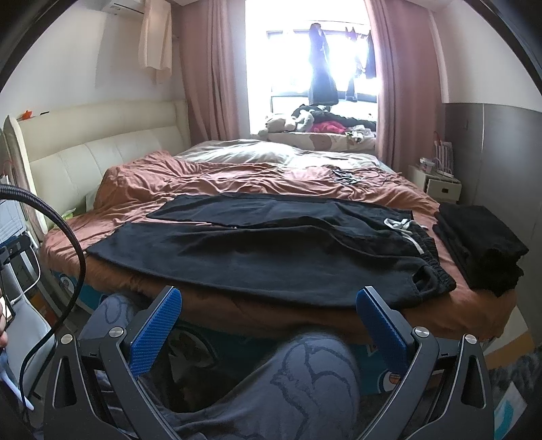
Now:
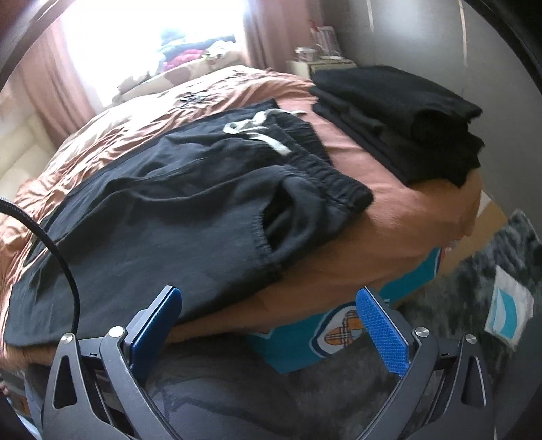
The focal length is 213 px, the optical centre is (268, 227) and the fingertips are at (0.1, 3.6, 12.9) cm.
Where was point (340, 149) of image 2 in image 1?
[444, 260]
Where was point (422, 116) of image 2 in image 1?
[488, 253]
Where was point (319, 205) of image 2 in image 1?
[437, 282]
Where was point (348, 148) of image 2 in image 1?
[448, 261]
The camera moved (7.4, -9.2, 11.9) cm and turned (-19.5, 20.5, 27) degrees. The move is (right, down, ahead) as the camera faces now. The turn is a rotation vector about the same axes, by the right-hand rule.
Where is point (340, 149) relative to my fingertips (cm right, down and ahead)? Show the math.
In image 1: (444, 260)
Lens distortion: too large to triangulate
Depth by eye ≈ 26.7 cm
Right of the camera ≈ 10.0 cm
Down from the camera ≈ -10.7 cm
From the fingertips = (right, down, depth) - fingertips = (10.0, -10.7, 26.7) - (0.1, 3.6, 12.9) = (9.9, -14.3, 13.8) cm
Between the fingers? no
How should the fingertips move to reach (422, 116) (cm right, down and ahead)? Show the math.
In image 1: (488, 253)
Lens distortion: too large to triangulate
Depth by eye ≈ 16.0 cm
Right of the camera ≈ 16.7 cm
Down from the camera ≈ -11.9 cm
From the fingertips = (right, down, depth) - fingertips = (16.7, -11.9, 16.0) - (0.1, 3.6, 12.9) = (16.6, -15.5, 3.1) cm
Between the fingers? no
